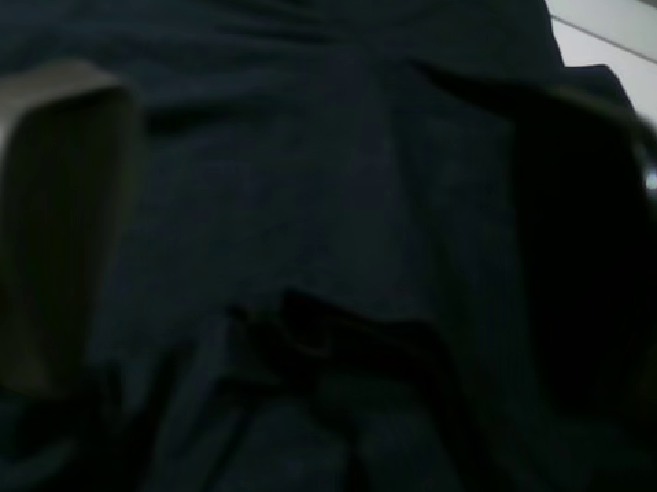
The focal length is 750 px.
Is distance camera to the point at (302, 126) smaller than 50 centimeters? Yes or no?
Yes
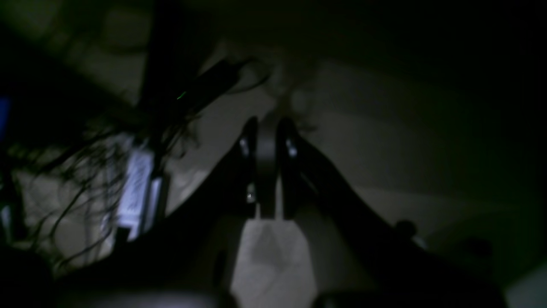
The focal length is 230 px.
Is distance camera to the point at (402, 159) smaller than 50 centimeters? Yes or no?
Yes
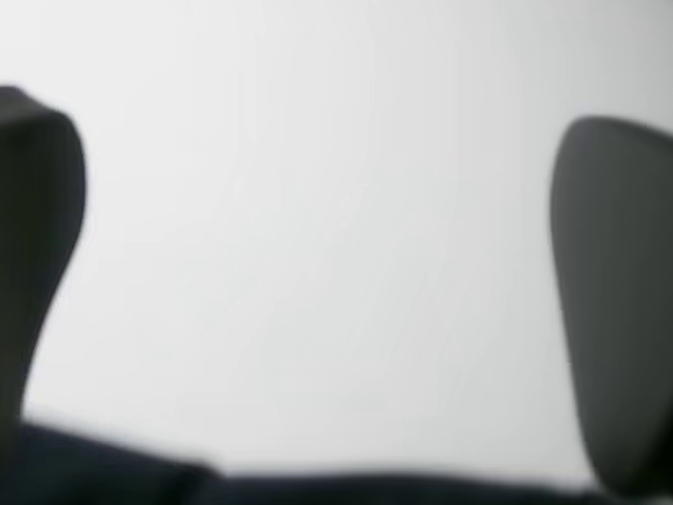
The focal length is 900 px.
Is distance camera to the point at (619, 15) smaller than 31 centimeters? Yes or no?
No
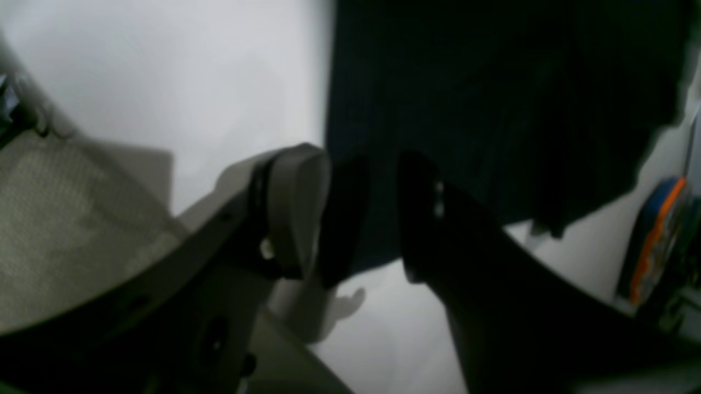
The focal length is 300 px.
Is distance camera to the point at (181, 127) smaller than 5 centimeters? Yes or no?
No
